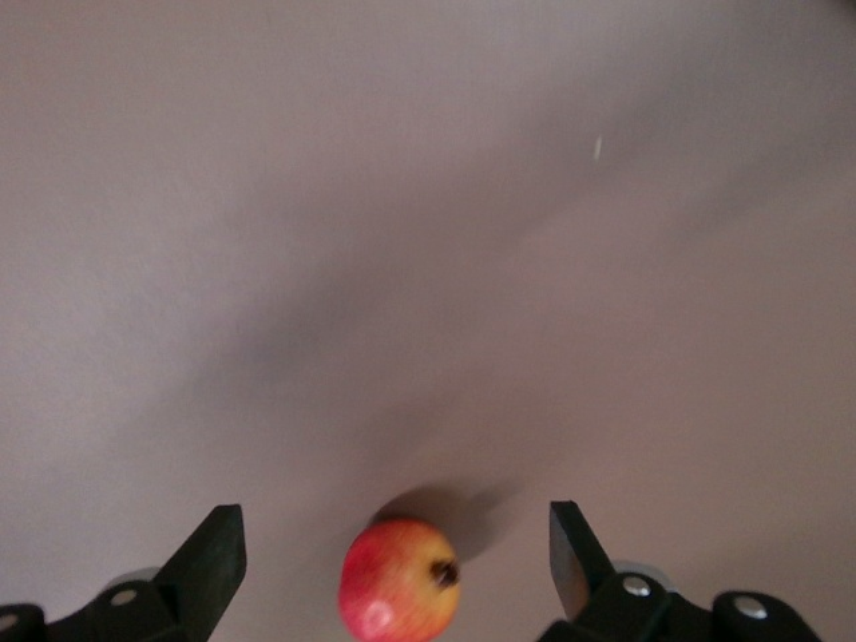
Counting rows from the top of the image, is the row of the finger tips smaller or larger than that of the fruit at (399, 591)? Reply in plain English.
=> The row number is smaller for the finger tips.
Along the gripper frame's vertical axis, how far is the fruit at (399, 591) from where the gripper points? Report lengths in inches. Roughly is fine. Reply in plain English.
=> You'd move 4in down.
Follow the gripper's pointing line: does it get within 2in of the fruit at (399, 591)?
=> No.
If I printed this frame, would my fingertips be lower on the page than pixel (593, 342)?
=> Yes.
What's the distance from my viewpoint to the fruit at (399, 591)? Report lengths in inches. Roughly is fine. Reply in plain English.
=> 12in.
